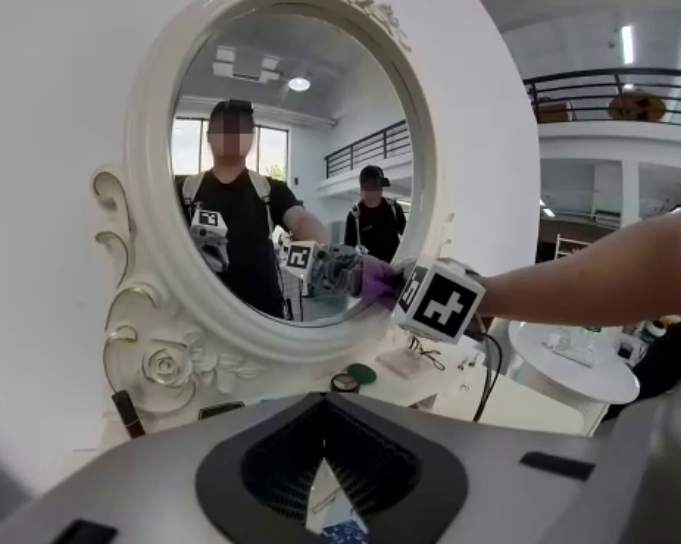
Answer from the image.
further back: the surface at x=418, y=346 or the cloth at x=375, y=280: The surface at x=418, y=346.
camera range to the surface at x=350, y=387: 33 centimetres.
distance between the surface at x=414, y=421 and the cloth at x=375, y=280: 30 centimetres.
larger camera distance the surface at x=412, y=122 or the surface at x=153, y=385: The surface at x=412, y=122.
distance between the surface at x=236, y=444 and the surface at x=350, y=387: 31 centimetres.
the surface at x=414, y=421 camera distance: 7 centimetres.
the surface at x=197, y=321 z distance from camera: 23 centimetres.
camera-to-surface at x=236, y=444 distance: 5 centimetres.
